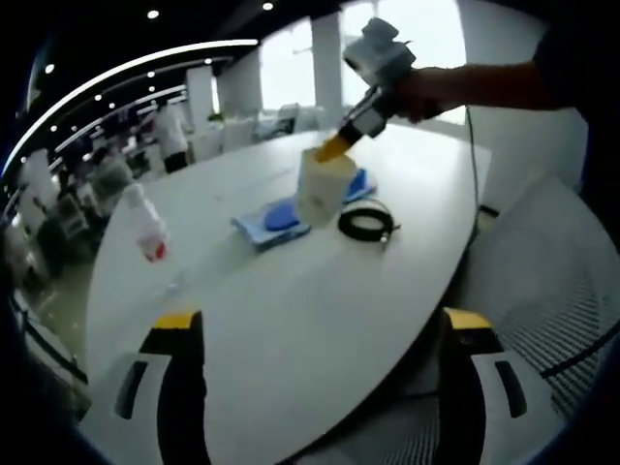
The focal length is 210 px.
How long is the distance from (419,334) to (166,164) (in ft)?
9.830

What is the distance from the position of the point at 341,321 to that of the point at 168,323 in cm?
19.9

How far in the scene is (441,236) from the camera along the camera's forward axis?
1.145ft

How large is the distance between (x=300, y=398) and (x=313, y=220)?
206mm

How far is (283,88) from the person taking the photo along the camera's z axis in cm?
331.2

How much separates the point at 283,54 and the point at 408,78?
13.862ft

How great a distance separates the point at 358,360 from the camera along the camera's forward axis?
0.612 feet

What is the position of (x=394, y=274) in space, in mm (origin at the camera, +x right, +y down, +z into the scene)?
(112, 69, 286)

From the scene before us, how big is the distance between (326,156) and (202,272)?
0.875ft

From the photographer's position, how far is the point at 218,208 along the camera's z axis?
482 mm

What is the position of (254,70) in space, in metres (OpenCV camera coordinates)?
(-1.480, -3.599, 3.518)

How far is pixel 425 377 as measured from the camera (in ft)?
0.521

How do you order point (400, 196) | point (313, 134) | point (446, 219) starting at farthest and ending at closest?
point (313, 134) → point (400, 196) → point (446, 219)

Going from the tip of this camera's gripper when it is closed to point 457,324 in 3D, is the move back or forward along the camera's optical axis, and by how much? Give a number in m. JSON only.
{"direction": "back", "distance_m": 0.049}

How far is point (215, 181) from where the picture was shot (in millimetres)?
652

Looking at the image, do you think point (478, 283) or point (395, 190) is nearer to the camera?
point (478, 283)

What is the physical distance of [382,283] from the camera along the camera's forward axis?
0.275 m

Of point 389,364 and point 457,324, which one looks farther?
point 389,364

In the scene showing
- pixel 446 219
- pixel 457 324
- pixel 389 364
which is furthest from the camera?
pixel 446 219

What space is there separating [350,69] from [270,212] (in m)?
2.910

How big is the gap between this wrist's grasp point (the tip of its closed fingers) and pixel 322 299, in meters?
0.141

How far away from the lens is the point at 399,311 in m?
0.234

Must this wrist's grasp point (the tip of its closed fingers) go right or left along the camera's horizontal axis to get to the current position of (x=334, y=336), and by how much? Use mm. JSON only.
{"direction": "right", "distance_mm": 20}

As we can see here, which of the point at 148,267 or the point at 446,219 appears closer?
the point at 148,267

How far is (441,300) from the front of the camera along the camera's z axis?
23.8 centimetres

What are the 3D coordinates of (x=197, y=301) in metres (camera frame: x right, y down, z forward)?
(-0.180, 0.108, 0.251)

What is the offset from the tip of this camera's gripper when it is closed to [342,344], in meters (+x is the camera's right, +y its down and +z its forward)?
(0.029, 0.081, 0.081)
